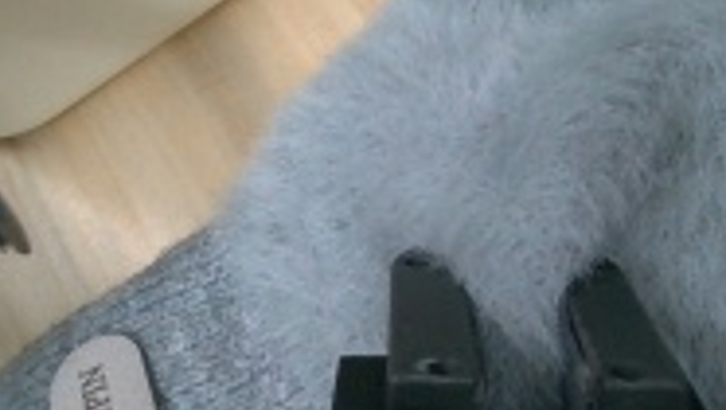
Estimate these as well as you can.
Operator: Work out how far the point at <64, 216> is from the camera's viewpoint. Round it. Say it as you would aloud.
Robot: Twenty-four centimetres
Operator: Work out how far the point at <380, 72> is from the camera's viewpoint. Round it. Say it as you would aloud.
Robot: Eleven centimetres
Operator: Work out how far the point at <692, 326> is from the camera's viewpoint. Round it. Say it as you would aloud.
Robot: Nine centimetres
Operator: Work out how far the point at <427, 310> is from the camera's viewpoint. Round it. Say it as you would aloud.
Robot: Eight centimetres
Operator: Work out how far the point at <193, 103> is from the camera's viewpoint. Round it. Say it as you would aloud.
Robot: Twenty-four centimetres
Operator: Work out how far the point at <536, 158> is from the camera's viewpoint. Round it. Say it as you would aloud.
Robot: Nine centimetres
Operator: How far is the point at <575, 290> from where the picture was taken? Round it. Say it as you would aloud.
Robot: Eight centimetres
